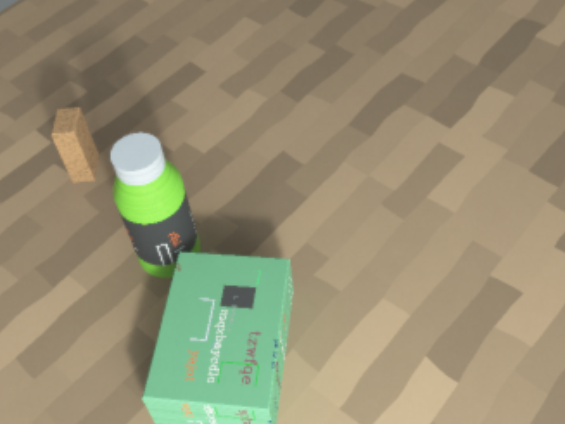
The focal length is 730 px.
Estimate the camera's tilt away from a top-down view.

About 37°

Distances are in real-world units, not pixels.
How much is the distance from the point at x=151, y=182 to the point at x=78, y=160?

About 0.126 m

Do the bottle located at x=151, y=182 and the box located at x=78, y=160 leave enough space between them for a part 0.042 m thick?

Yes

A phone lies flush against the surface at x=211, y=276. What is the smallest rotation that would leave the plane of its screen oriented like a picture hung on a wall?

About 90°

